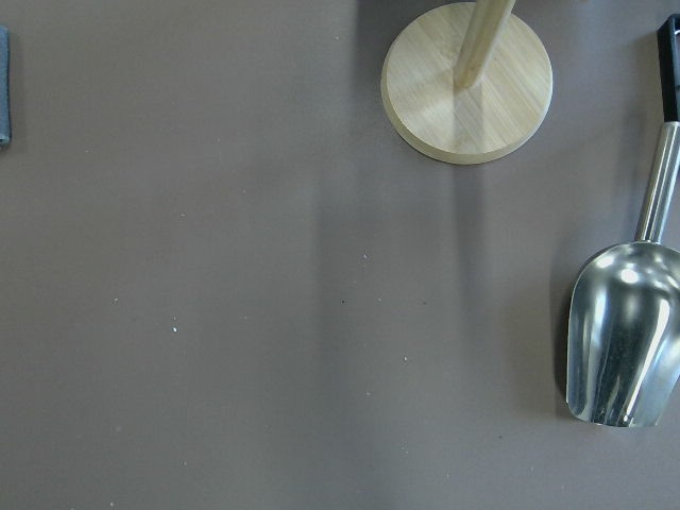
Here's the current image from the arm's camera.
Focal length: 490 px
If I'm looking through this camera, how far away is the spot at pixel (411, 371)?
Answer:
41.1 centimeters.
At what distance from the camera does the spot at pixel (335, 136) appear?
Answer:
44.7 centimeters.
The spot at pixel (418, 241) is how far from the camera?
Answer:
42.7 centimeters.
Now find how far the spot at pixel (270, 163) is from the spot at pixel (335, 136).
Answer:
6.4 centimeters.
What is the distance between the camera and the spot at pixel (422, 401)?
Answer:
40.7 centimeters.
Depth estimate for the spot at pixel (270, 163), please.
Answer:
44.7 centimeters.
